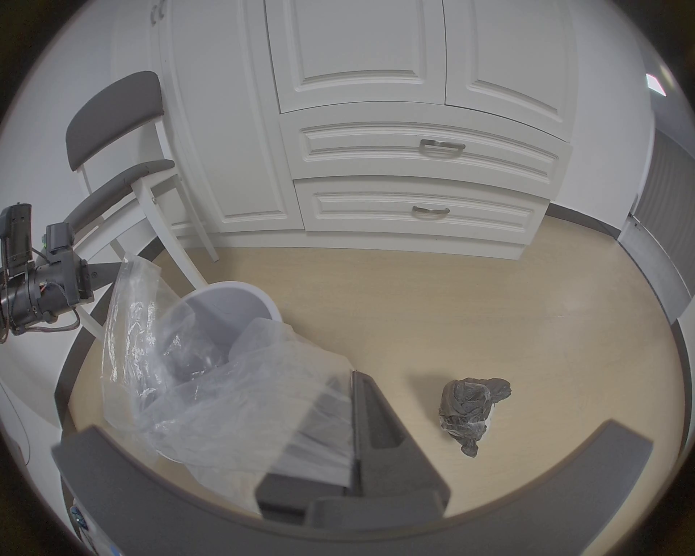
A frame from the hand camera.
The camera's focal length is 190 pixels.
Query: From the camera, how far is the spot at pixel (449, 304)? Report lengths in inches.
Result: 18.4 inches.
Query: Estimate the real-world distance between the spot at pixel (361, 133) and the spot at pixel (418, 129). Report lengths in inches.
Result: 5.3 inches.
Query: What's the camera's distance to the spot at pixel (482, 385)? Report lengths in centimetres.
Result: 18.9 centimetres.
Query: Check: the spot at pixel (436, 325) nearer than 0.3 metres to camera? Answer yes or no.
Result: No.
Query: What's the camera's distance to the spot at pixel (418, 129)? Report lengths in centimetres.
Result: 34.6 centimetres.
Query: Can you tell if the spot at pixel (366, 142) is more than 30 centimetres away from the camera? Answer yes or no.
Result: Yes.
